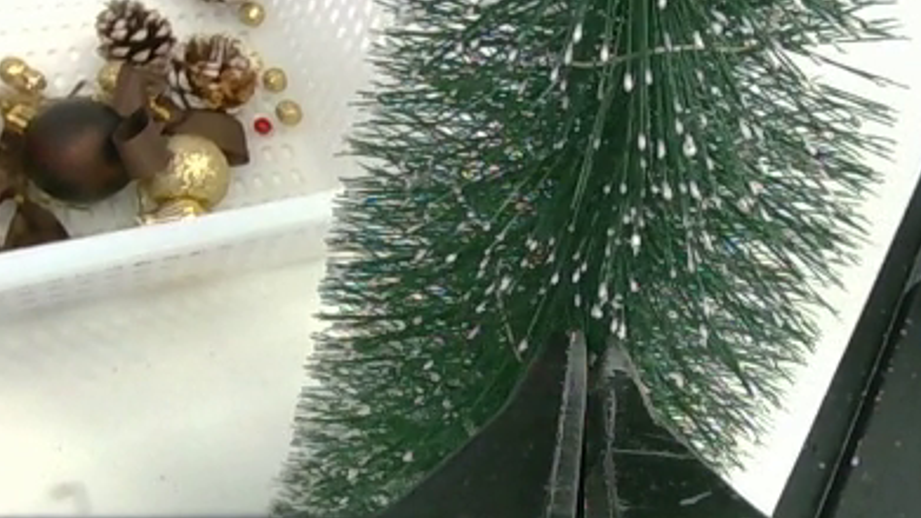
<question>An arrow in the image starts at the gold ball at (196, 175) and ends at the tree. Ignoring vertical movement, which way does it point, left or right?
A: right B: left</question>
<answer>A</answer>
<question>Taking x as the pixel column, increasing rightward, which object would argmin over x return: the tree or the gold ball at (196, 175)?
A: the tree B: the gold ball</question>
<answer>B</answer>
<question>If the two were slid sideways, each keeping its distance from the camera, until they overlapped in the picture, which of the brown ball at (71, 161) or the tree would be partly hidden?
A: the tree B: the brown ball</question>
<answer>B</answer>
